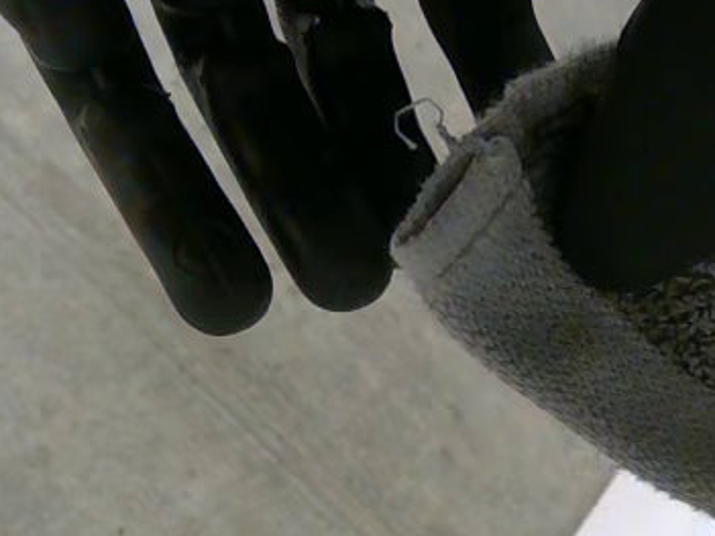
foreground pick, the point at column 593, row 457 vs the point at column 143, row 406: the point at column 143, row 406
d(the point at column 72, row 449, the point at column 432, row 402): 31.4 cm
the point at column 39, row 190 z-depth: 70.4 cm
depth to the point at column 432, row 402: 74.9 cm
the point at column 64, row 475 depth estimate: 64.7 cm
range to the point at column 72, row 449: 65.4 cm
